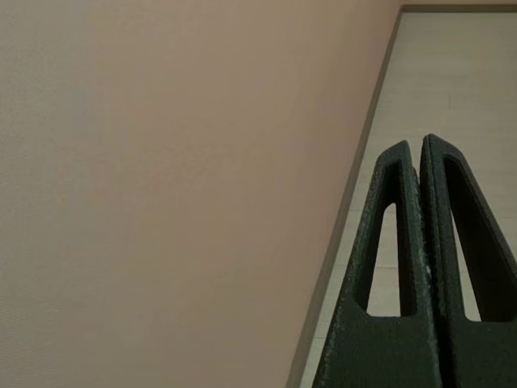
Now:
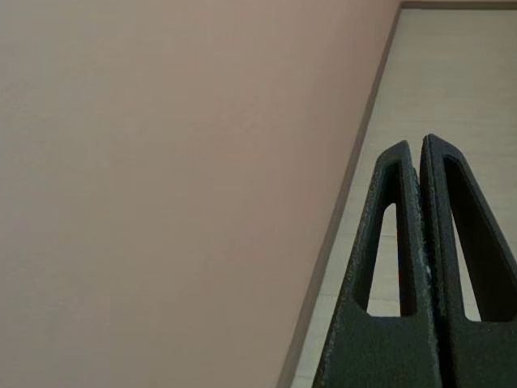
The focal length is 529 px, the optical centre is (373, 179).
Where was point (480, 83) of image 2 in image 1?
[485, 92]
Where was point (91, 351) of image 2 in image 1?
out of view
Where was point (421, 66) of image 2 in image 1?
[424, 73]
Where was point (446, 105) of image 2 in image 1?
[451, 117]
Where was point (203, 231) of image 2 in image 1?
[166, 306]
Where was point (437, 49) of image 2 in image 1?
[440, 55]
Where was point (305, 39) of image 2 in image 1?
[296, 58]
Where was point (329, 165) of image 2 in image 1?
[325, 191]
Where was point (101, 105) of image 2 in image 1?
[4, 188]
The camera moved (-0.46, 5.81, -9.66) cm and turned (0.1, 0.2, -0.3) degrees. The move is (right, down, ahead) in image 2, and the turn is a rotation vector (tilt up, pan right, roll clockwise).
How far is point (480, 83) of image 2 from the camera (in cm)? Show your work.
Match in image 1: (485, 92)
Lens distortion: small
With the camera's turn undone = (485, 92) rotated by (-0.1, -0.2, 0.3) degrees = (483, 94)
Disparity in y = 94 - 83 = 11 px
Pixels from centre = 94 - 179 = -85 px
Depth = (focal length · move down - pixels from centre · move ahead) / disparity = (529 · 5.81 - (-85) · (-9.66)) / 11 = (3073.49 - 821.1) / 11 = 2252.39 / 11 = 204.8 cm
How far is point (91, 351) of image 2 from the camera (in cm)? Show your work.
Match in image 1: out of view, so can't triangulate
Estimated depth ≈ 37.8 cm
